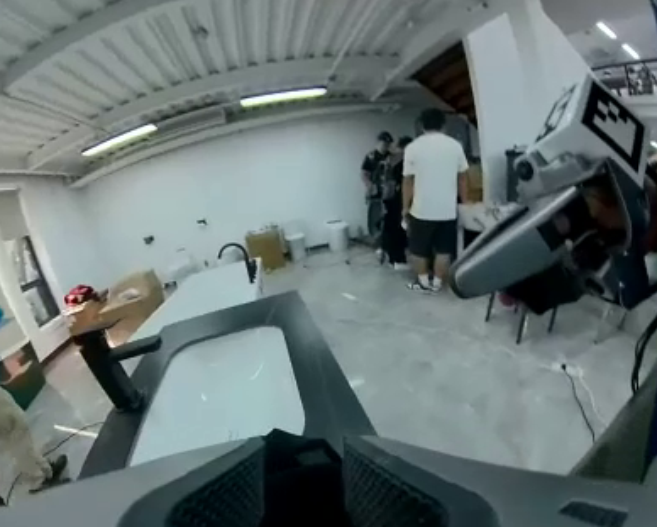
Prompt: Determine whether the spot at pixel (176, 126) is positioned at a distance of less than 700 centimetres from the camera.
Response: Yes

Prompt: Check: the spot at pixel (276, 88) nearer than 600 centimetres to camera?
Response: Yes

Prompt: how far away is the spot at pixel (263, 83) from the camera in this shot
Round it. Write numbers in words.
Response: Three hundred forty-one centimetres

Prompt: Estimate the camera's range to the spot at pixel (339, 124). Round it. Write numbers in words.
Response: Four hundred eighty-four centimetres

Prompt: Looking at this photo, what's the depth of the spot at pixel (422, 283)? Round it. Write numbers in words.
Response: Two hundred forty-nine centimetres

